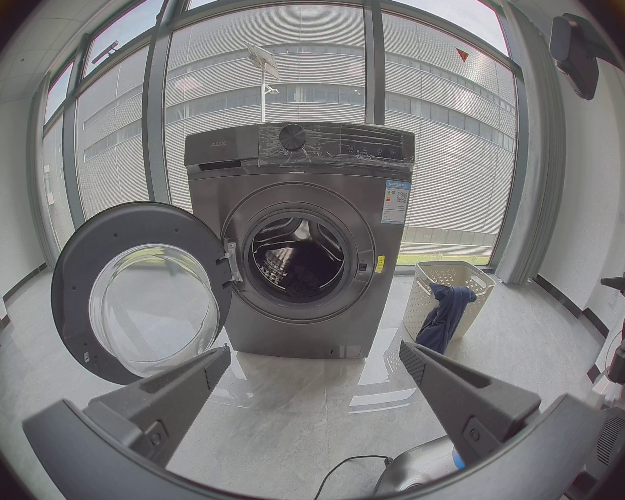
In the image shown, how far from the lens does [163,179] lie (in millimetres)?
1054

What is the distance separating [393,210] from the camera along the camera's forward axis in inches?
17.25

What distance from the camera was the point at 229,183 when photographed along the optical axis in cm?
42.0

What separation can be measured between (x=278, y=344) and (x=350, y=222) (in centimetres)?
53.5

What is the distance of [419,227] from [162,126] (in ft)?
6.748

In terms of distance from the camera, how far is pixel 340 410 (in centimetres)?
50.1

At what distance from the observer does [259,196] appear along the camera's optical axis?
1.437 ft

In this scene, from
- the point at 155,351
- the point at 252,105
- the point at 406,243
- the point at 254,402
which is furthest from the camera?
the point at 406,243

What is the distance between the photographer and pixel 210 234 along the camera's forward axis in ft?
1.366

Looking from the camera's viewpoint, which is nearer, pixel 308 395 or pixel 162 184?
pixel 308 395

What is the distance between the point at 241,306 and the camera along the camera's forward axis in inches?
22.86

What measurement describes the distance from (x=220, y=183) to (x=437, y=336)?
893mm

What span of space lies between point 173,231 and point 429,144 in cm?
145.6

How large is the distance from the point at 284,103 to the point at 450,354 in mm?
1647

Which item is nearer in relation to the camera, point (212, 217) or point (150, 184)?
point (212, 217)

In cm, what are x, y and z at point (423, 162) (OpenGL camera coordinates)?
(75.7, 60.2, -106.5)

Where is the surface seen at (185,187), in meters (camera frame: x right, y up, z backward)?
(-0.936, 0.467, -1.143)

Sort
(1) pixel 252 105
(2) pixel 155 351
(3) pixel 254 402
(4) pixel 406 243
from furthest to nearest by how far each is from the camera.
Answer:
(4) pixel 406 243 > (1) pixel 252 105 > (3) pixel 254 402 > (2) pixel 155 351

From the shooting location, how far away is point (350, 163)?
39.0 centimetres

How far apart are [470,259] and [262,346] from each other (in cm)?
188.0

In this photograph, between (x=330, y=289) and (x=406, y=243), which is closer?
(x=330, y=289)

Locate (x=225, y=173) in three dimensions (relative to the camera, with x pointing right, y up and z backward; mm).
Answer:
(-217, 193, -410)

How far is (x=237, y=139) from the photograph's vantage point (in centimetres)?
37.5
